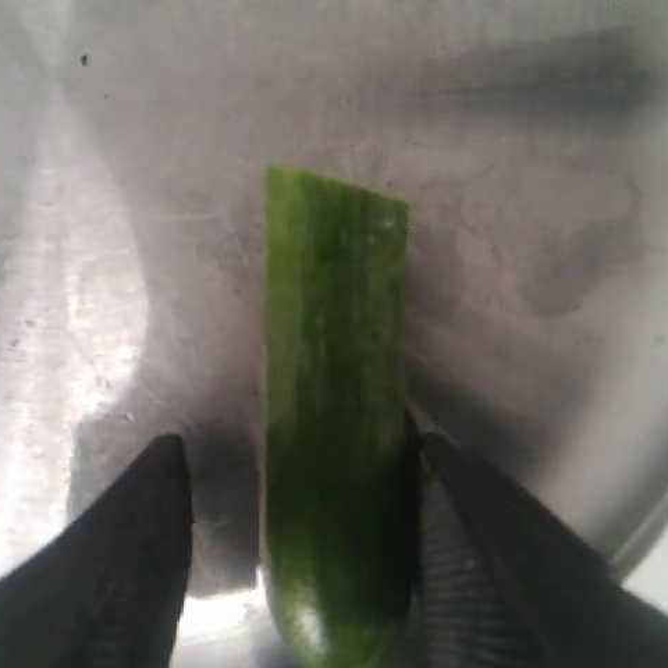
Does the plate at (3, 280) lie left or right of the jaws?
Looks like left.

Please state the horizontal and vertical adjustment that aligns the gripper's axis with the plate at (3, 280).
The gripper should go 54 millimeters to the left and 32 millimeters up.

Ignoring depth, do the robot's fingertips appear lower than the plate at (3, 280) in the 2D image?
Yes.

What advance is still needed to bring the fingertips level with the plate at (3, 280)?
Approximately 18 millimeters.

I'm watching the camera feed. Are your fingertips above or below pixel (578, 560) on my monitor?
The fingertips appear above pixel (578, 560) in the camera image.

